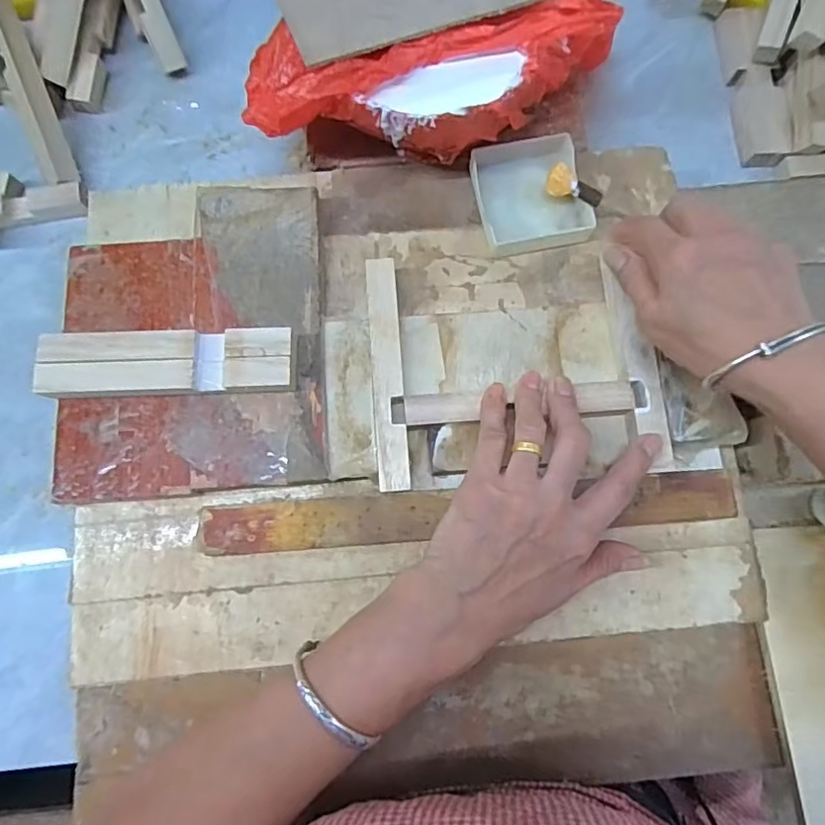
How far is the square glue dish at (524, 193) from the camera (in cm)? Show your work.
Edges: (482, 228), (592, 207)
Actual size ≈ 7.7 cm
Size in pixels = √((592 − 482)² + (228 − 207)²) = 112 px
Focal length ≈ 560 px
Distance from the camera = focal length × actual size / size in pixels = 560 × 7.7 / 112 = 38.5 cm
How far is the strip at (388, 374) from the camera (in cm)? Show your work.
Edges: (378, 259), (395, 492)
Actual size ≈ 14.4 cm
Size in pixels = √((395 − 378)² + (492 − 259)²) = 234 px
Distance from the camera = focal length × actual size / size in pixels = 560 × 14.4 / 234 = 34.5 cm
